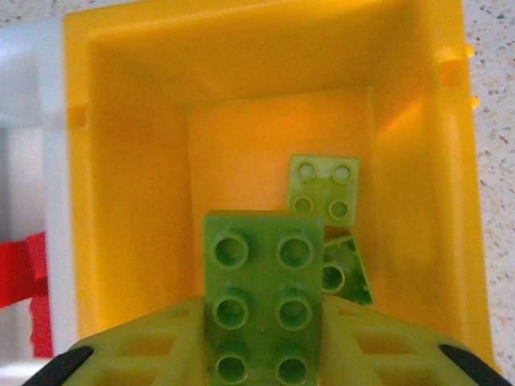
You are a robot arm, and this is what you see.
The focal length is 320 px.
Which way must the lime green lego near [261, 297] move to reach the yellow bin near [129, 201], left or right?
=> Left
To drag the lime green lego near [261, 297] across to the yellow bin near [129, 201], does it go up or down in the image?
=> Up
Would the fingertips overshoot the level of the yellow bin near [129, 201] were the gripper moved 80 mm forward along its axis? Return a boolean.
=> True
